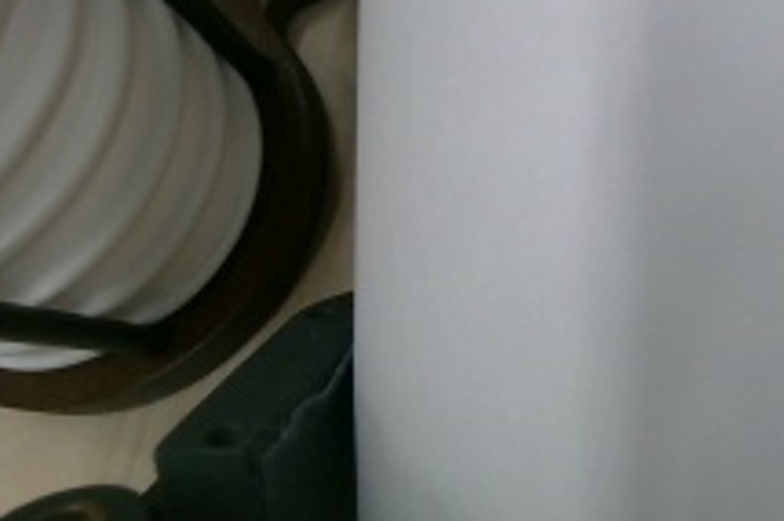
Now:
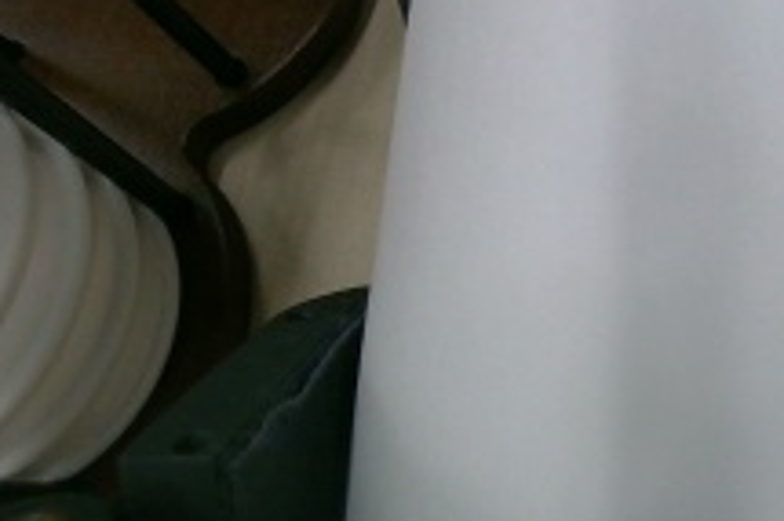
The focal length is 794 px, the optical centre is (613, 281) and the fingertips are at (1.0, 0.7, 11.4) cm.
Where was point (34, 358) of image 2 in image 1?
[132, 199]
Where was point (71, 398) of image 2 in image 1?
[160, 245]
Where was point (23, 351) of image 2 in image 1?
[123, 190]
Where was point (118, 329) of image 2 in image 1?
[205, 180]
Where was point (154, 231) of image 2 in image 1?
[238, 88]
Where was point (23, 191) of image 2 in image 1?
[122, 32]
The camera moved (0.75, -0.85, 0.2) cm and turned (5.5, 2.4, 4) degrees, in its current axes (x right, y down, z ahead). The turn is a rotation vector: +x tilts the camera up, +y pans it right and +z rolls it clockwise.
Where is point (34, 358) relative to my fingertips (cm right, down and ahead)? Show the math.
Match in image 1: (132, 199)
Lens distortion: small
Without the rotation = (132, 199) rotated by (-5.5, -2.4, -4) degrees = (85, 310)
Shift in x = 85 - 34 = 51 px
Pixels from centre = 85 - 613 = -528 px
Depth = (focal length × move right - pixels from centre × move ahead) / shift = (794 × 0.75 - (-528) × 0.2) / 51 = (595.5 - (-105.6)) / 51 = 701.1 / 51 = 13.7 cm
Right of the camera = (x - centre x) × depth / focal length = (34 - 613) × 13.7 / 794 = -10.0 cm
Down from the camera = (y - centre y) × depth / focal length = (358 - 281) × 13.7 / 794 = 1.3 cm
Offset = (right, down, depth) - fingertips = (-10.0, 1.3, 13.7) - (1.0, 0.7, 11.4) = (-11.0, 0.6, 2.3) cm
Between the fingers? no
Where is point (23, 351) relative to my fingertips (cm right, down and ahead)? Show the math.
Match in image 1: (123, 190)
Lens distortion: small
Without the rotation = (123, 190) rotated by (-5.5, -2.4, -4) degrees = (75, 301)
Shift in x = 75 - 23 = 52 px
Pixels from centre = 75 - 613 = -538 px
Depth = (focal length × move right - pixels from centre × move ahead) / shift = (794 × 0.75 - (-538) × 0.2) / 52 = (595.5 - (-107.6)) / 52 = 703.1 / 52 = 13.5 cm
Right of the camera = (x - centre x) × depth / focal length = (23 - 613) × 13.5 / 794 = -10.0 cm
Down from the camera = (y - centre y) × depth / focal length = (351 - 281) × 13.5 / 794 = 1.2 cm
Offset = (right, down, depth) - fingertips = (-10.0, 1.2, 13.5) - (1.0, 0.7, 11.4) = (-11.0, 0.5, 2.1) cm
Between the fingers? no
